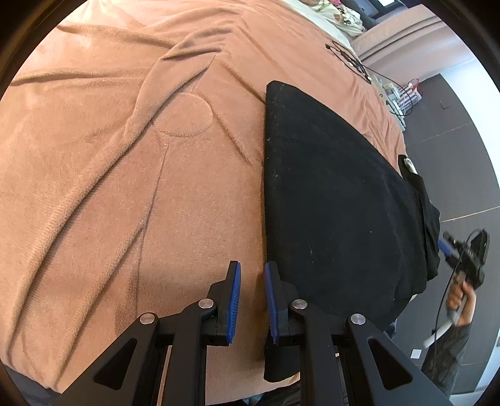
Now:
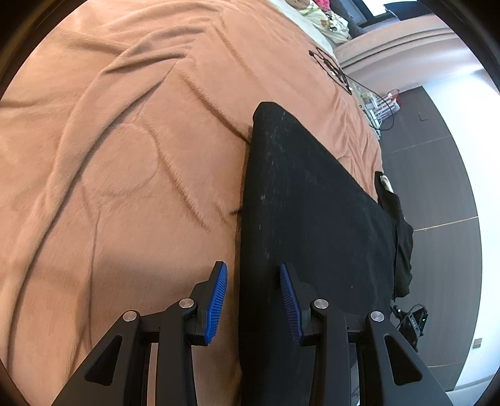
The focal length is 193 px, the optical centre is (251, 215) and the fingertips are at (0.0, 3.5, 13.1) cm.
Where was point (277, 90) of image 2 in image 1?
[299, 77]
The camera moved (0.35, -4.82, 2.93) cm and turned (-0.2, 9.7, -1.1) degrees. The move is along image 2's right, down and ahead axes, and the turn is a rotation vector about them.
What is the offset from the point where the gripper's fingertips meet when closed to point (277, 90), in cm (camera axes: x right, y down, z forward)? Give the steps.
Same point in image 1: (299, 77)
Lens distortion: too large to triangulate
Depth ≈ 21.7 cm
Right of the camera ≈ 3.6 cm
Down from the camera ≈ -16.8 cm
Offset = (right, down, depth) - fingertips = (3.6, -16.8, 21.7) - (0.0, 3.5, 13.1) = (3.6, -20.3, 8.6) cm
Between the fingers? no
